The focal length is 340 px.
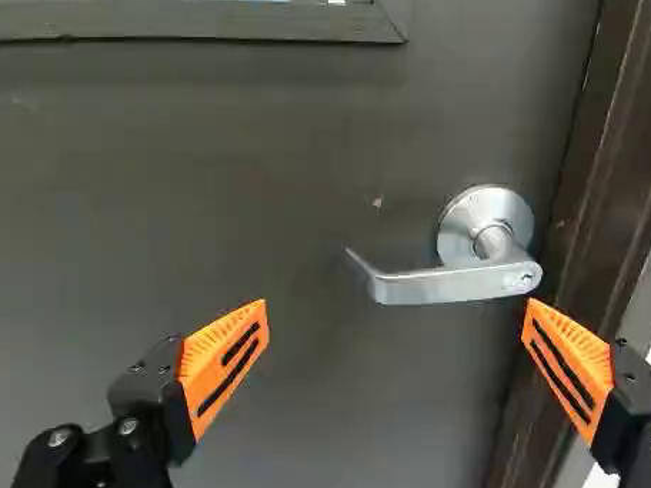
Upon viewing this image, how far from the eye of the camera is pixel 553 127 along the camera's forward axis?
23.5cm

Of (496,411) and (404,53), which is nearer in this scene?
(404,53)

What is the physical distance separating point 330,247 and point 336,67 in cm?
13.6

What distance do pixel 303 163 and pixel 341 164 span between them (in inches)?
1.11

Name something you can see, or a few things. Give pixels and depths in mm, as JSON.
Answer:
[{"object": "lever handle", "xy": [447, 286], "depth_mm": 221}]

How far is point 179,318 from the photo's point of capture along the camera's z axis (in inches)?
12.61

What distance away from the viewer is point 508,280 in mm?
219

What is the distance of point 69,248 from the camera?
294mm

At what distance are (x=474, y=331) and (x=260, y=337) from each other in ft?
0.758

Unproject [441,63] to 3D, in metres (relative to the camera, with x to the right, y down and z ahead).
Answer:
(0.080, -0.126, 0.223)

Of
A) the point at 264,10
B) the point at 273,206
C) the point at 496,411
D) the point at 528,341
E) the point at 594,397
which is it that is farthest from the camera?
the point at 496,411

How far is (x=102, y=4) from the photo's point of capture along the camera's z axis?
218 mm

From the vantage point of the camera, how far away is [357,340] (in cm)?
33.2

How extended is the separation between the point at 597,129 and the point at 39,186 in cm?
39.7

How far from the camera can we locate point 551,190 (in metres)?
0.257

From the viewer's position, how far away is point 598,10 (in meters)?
0.197

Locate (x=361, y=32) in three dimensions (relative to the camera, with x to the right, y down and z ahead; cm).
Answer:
(2.3, -13.6, 21.3)

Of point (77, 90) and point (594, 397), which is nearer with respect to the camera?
point (594, 397)
